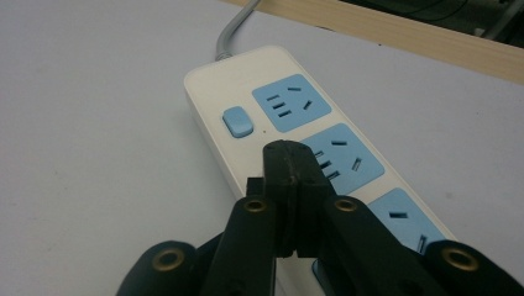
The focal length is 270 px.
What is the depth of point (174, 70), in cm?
20.3
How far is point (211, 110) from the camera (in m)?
0.144
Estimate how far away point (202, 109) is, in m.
0.145
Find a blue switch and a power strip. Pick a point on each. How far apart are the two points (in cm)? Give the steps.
Blue switch: pixel (235, 117), depth ≈ 13.8 cm
Power strip: pixel (258, 101), depth ≈ 14.7 cm
Difference across the image ≈ 1.5 cm
Depth difference = 14.7 − 13.8 = 0.9 cm
Straight-line distance = √(difference across the image² + depth difference²) = √(1.5² + 0.9²) = 1.7 cm
